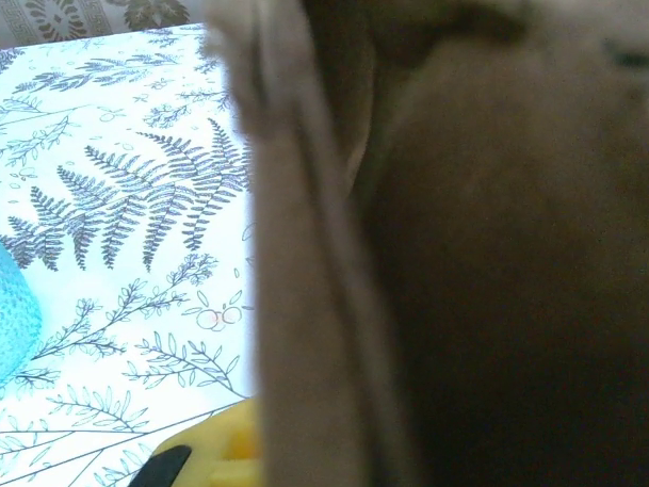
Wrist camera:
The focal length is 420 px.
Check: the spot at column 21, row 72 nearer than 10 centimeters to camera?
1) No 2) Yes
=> 1
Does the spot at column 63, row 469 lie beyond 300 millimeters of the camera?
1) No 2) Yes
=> 1
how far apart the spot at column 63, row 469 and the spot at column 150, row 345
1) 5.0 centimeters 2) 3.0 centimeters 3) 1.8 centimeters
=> 1
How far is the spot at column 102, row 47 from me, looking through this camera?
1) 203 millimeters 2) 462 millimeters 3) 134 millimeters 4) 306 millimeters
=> 4
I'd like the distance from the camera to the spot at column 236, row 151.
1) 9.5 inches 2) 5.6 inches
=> 1
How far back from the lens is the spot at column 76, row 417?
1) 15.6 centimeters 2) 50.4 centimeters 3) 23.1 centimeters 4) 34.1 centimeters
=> 1
